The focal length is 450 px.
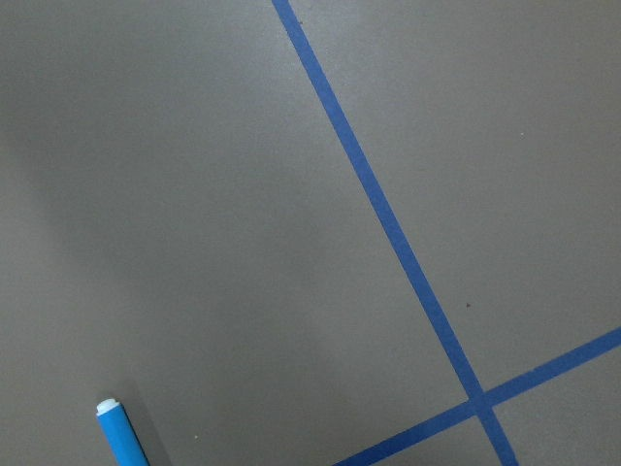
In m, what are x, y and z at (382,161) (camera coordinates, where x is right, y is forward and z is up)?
(0.047, 0.294, 0.046)

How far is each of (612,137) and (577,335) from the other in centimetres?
12.8

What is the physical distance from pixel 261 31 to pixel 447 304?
0.722 feet

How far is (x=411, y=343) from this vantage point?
285 millimetres

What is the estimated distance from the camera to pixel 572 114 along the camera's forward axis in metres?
0.287

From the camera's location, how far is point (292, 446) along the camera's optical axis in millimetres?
285

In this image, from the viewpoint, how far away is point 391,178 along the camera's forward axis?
293 mm

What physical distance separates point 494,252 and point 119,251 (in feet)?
0.808

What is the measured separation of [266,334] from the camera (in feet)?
0.956

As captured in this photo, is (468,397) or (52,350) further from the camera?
(52,350)

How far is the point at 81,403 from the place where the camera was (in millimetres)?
296

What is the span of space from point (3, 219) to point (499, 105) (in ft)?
1.128

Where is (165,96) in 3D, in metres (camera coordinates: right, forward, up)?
(-0.100, 0.307, 0.093)

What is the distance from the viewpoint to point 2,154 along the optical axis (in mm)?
312

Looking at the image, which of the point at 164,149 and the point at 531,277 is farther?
the point at 164,149

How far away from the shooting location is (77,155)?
30.8cm

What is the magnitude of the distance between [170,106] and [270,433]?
8.94 inches

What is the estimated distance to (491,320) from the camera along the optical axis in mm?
282

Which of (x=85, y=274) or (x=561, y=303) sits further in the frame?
(x=85, y=274)

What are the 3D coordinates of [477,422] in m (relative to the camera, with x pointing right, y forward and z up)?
(0.104, 0.279, -0.119)

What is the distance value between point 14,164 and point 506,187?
1.096ft
